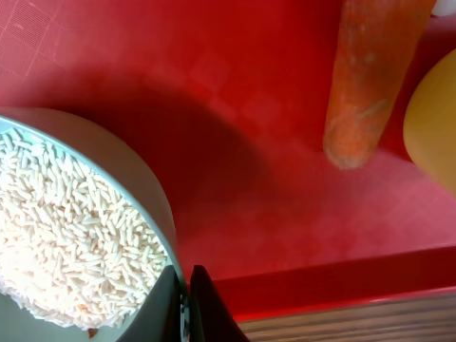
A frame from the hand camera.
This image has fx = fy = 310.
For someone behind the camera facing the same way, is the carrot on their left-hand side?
No
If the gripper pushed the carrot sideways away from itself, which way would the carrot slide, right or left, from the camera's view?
Right
